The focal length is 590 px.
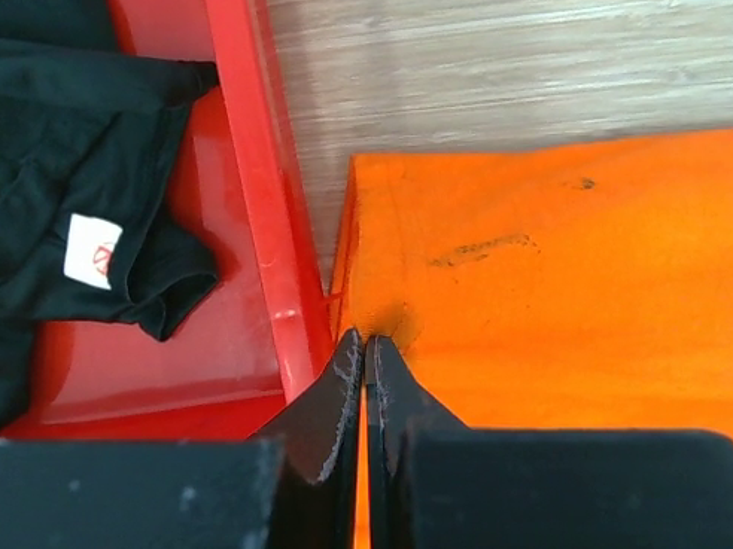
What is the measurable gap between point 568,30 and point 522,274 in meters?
0.101

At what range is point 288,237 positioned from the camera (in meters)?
0.187

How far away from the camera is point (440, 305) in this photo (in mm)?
250

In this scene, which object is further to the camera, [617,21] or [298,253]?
[617,21]

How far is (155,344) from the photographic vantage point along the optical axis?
11.12 inches

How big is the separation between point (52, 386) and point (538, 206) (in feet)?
0.818

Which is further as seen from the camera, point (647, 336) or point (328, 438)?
point (647, 336)

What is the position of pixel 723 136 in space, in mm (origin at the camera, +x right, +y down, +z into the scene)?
(140, -54, 224)

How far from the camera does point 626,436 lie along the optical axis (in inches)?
1.35

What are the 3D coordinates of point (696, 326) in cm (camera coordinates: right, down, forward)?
(13.4, 2.1, 23.2)

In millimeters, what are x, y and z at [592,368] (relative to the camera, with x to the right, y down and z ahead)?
(94, 39, 241)

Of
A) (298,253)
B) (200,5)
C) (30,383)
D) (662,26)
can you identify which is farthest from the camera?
(30,383)

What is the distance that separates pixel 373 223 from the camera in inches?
10.10

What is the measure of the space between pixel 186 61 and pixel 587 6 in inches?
6.60

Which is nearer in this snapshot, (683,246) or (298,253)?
(298,253)

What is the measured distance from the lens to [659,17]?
22.7 centimetres

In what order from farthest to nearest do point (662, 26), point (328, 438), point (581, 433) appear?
point (662, 26)
point (328, 438)
point (581, 433)

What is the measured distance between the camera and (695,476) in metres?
0.032

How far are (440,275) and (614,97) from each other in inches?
3.99

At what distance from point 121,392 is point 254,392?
6.9 cm

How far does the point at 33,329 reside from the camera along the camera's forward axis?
0.281 m

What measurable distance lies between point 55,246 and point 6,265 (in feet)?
0.067

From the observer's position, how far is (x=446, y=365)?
25.1 cm
